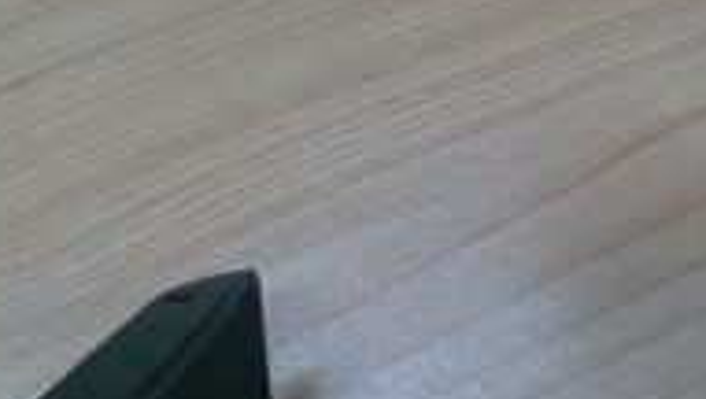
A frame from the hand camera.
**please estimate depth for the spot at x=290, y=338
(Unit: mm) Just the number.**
112

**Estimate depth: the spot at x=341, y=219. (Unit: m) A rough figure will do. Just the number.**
0.12

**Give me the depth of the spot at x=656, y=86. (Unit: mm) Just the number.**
127

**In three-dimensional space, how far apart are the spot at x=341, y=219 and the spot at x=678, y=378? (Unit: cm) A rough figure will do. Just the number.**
5

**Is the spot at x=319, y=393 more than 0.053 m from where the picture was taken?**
yes

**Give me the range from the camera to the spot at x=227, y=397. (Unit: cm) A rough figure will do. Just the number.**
8

